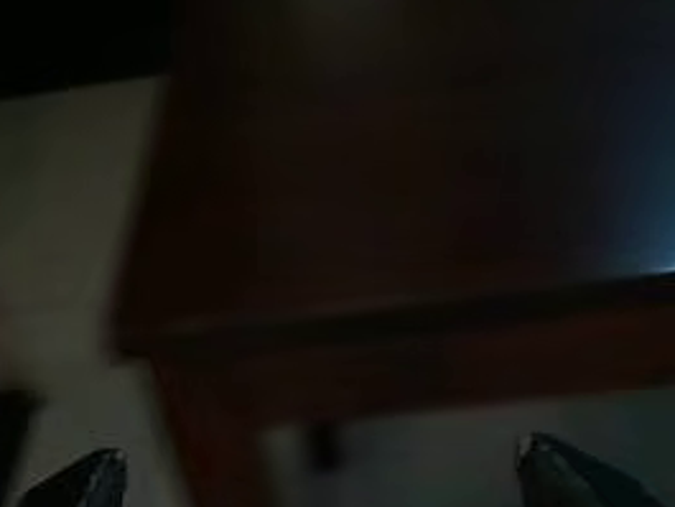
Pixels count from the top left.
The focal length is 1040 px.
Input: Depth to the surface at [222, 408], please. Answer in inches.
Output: ~16.3 in
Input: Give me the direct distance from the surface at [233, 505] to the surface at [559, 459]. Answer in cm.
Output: ~35.5 cm
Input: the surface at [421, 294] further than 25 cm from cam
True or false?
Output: True
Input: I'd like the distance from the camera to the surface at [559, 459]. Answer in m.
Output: ~0.110 m
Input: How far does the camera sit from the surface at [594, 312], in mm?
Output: ~385 mm
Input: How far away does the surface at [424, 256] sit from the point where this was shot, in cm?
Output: ~41.0 cm
